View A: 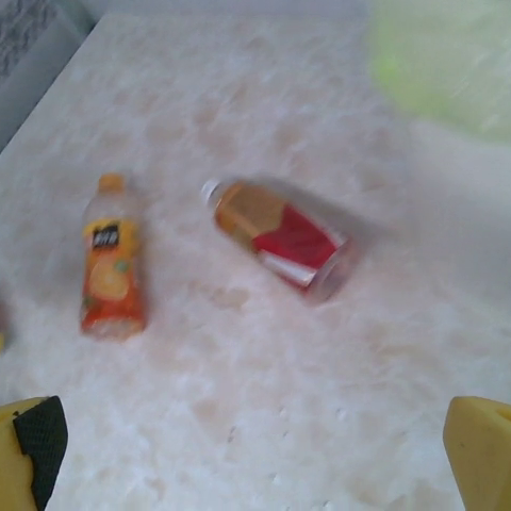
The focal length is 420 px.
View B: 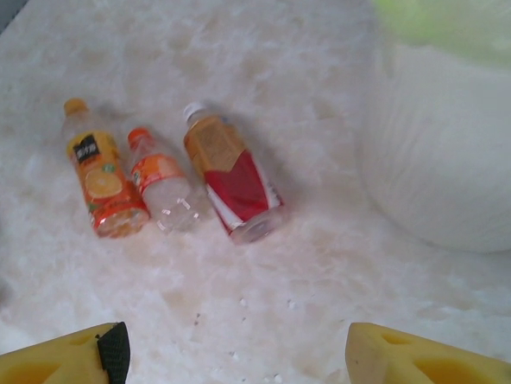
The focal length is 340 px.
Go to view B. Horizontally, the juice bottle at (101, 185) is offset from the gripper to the left.
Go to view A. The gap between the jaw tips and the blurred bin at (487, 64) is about 13.5 centimeters.
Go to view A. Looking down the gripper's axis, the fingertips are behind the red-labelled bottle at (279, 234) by 28.8 centimeters.
